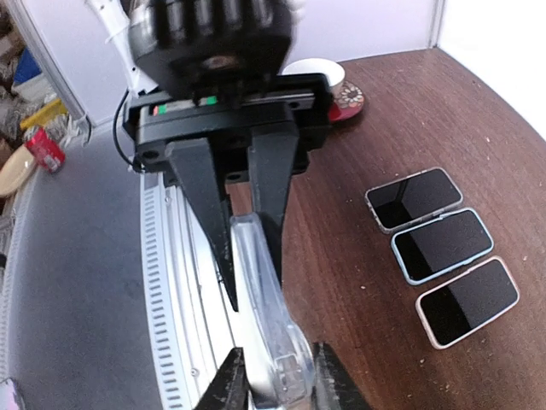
### How long would a straight line from the spot at (522, 283) to the spot at (157, 253) be (mm)? Number only.
544

### Estimate the distance between the camera and the spot at (61, 397). I need it in mm. Number only.
278

### How much more distant from the viewpoint is the spot at (53, 67) than the spot at (264, 292) (mm)? Number only.
381

